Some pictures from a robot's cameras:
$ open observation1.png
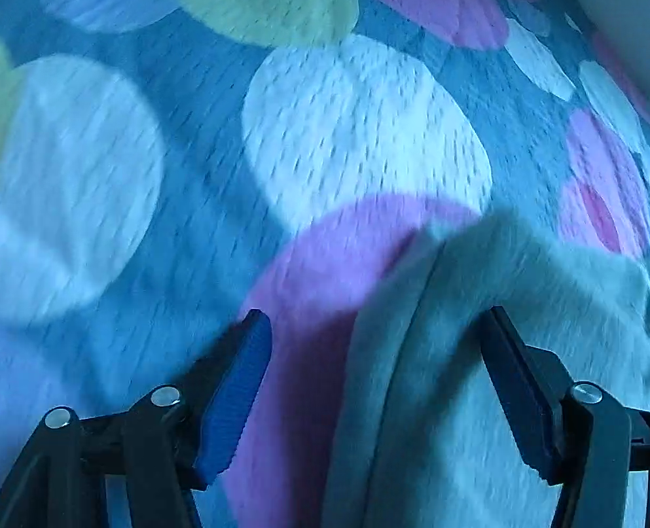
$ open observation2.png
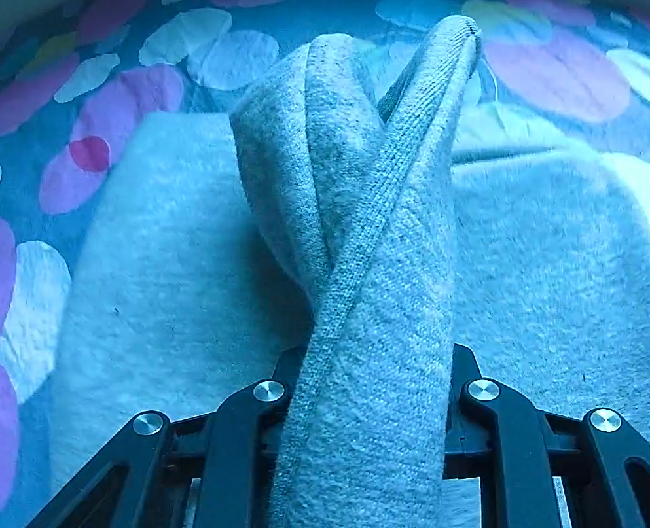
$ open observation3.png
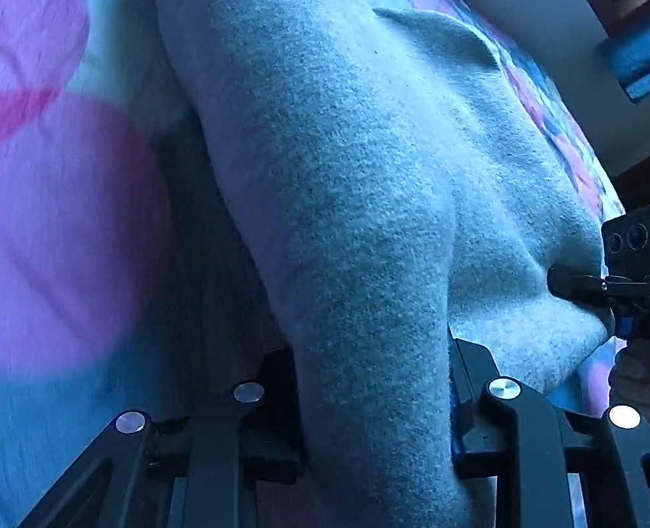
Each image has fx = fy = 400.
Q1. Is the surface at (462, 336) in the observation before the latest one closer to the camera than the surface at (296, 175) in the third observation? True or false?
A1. False

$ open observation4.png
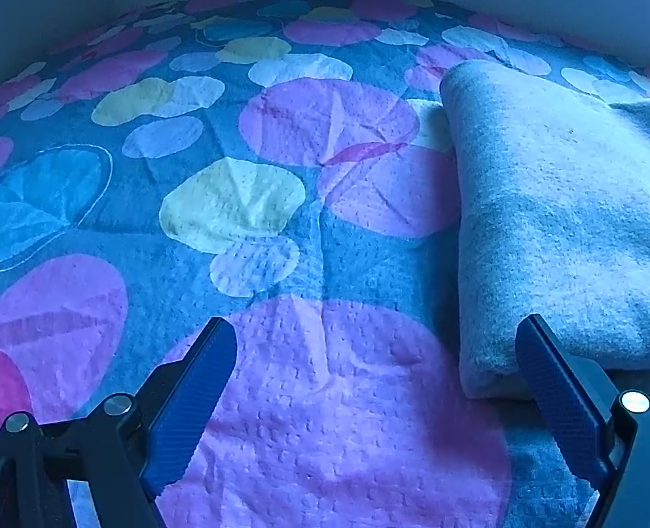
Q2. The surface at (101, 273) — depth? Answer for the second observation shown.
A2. About 17.1 cm

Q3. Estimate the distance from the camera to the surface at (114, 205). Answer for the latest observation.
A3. About 25.9 cm

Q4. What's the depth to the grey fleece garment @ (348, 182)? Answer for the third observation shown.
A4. About 8.4 cm

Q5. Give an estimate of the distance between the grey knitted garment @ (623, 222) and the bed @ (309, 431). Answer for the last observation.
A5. About 17.9 cm

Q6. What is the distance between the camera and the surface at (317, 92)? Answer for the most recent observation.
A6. About 37.5 cm

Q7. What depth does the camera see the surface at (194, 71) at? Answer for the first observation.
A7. About 13.0 cm

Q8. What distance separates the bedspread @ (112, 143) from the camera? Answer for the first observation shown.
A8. About 11.1 cm

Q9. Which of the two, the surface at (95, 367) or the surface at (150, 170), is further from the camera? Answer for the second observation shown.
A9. The surface at (150, 170)

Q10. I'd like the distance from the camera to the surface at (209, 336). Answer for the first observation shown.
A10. About 10.8 cm

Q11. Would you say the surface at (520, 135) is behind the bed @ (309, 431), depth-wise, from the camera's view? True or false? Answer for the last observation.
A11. True

